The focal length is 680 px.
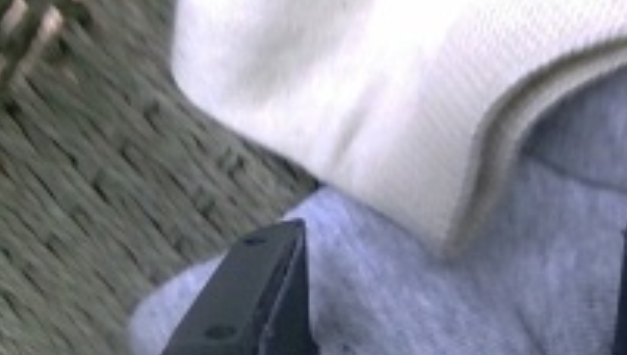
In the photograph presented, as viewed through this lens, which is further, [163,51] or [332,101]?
[163,51]

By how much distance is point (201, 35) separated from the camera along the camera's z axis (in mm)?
114

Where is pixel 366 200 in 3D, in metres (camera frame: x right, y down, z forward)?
(0.008, 0.003, 0.097)

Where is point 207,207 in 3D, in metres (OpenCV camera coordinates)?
(-0.023, 0.007, 0.159)

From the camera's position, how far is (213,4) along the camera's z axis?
111 mm

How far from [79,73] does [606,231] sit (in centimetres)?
13.1

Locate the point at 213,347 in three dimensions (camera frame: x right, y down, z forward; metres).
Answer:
(-0.010, 0.018, 0.072)

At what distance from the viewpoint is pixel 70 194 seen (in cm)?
17.2

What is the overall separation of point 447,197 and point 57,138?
0.369ft

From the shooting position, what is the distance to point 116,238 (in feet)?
0.544

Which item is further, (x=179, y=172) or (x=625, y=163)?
(x=179, y=172)

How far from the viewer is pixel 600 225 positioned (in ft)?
0.316

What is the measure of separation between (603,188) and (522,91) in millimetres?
20

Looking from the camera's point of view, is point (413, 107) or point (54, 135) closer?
point (413, 107)

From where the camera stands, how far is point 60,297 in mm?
169

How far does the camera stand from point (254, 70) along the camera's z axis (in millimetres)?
113

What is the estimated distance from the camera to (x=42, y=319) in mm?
171

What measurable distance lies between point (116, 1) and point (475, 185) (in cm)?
11.2

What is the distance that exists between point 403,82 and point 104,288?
0.098 meters

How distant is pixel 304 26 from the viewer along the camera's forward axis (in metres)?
0.110

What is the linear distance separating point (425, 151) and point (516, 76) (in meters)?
0.017
